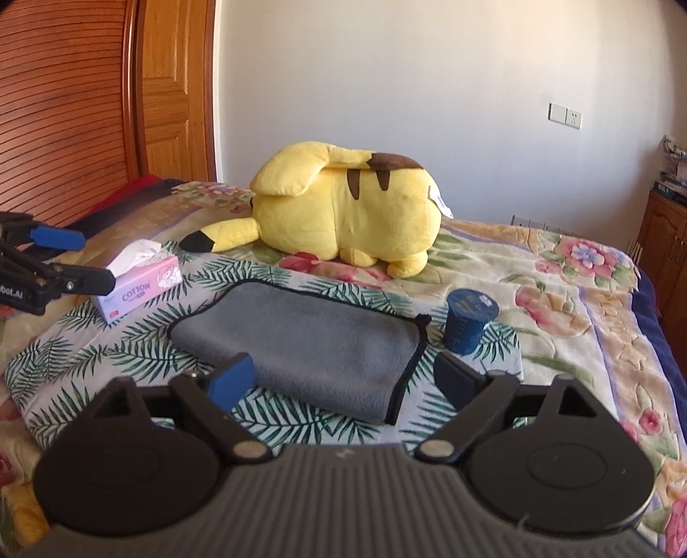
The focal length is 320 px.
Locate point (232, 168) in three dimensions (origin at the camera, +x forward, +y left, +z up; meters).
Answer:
(1.852, 0.724, 0.724)

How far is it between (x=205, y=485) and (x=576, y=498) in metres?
0.065

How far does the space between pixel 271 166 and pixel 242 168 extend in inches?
56.35

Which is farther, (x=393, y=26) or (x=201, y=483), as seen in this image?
(x=393, y=26)

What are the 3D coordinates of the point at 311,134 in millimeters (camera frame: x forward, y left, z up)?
(1575, 184, 796)

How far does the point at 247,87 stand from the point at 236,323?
169.3cm

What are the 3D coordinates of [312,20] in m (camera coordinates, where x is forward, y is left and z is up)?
(1.227, 0.171, 1.359)

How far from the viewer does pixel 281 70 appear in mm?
1429

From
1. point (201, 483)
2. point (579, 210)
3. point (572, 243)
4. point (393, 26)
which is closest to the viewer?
point (201, 483)

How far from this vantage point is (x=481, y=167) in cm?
135.4

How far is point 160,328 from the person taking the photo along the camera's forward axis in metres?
0.393

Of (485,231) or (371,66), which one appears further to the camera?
(371,66)

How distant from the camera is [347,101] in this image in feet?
4.661

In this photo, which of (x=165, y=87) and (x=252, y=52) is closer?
(x=165, y=87)

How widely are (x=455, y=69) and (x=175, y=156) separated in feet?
4.991

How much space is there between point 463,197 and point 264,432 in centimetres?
146.9

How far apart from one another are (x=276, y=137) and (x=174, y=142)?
585 millimetres

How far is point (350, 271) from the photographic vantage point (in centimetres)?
58.9

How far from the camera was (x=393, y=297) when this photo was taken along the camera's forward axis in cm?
49.5

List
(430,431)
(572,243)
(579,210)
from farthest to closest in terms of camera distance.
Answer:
1. (579,210)
2. (572,243)
3. (430,431)

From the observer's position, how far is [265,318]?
420 millimetres

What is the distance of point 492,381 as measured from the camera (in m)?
0.088

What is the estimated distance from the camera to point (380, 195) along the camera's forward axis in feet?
1.835
